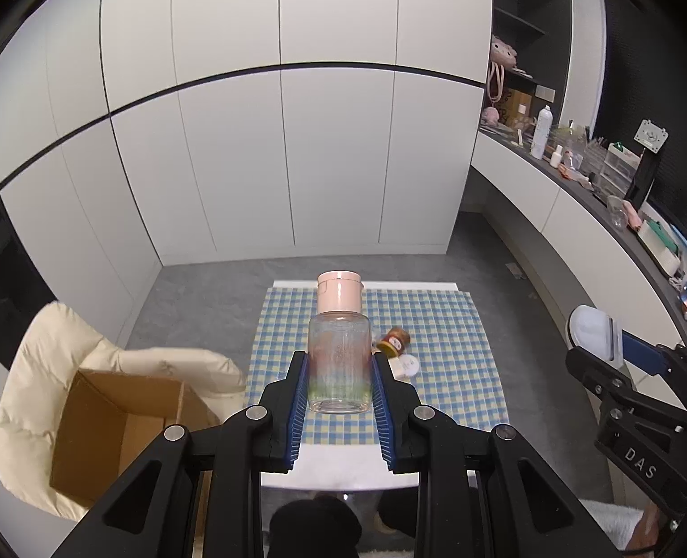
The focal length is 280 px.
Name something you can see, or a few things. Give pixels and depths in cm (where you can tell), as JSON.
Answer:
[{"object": "open cardboard box", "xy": [115, 419], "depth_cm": 43.2}, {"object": "cream chair", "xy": [48, 347]}, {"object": "cluttered dark counter", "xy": [607, 186]}, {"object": "clear bottle", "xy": [339, 347]}, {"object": "small brown jar", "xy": [394, 340], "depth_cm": 60.3}, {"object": "blue-and-yellow checked cloth", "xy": [450, 347], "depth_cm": 65.0}]

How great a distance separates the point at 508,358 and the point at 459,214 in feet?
4.361

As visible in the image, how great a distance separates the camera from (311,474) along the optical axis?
0.431m

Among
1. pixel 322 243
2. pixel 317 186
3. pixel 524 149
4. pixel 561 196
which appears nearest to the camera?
pixel 561 196

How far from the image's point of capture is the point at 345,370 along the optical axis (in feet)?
0.353

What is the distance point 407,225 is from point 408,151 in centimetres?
44.4

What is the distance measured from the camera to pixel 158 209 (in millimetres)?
1282

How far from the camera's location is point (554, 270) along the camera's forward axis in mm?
1317

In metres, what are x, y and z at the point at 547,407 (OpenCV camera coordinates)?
(0.971, 0.589, 0.931)

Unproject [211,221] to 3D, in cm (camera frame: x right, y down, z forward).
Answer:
(-73.0, -32.6, 139.4)

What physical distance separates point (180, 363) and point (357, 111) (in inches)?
46.37

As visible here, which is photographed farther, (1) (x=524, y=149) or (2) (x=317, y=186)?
(2) (x=317, y=186)

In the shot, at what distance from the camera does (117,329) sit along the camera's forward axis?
3.542 ft

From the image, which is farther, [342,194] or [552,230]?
[342,194]

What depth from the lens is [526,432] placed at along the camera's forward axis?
2.837 ft

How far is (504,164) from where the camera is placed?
3.189ft

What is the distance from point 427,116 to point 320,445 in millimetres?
1309

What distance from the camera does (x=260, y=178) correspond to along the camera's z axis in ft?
4.137
